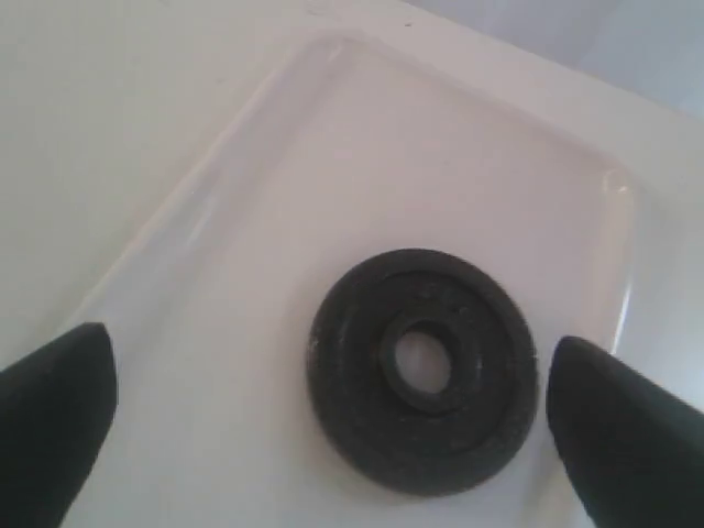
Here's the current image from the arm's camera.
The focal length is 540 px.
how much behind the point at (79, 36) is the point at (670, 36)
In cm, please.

8.0 cm more distance.

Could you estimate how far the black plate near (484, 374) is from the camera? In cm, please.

Close to 21.0 cm.

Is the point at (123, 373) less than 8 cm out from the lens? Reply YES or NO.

NO

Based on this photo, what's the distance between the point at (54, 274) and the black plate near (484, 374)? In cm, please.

approx 17.5 cm

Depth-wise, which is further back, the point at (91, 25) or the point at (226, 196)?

It's the point at (91, 25).

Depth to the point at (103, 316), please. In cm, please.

It's 21.1 cm away.

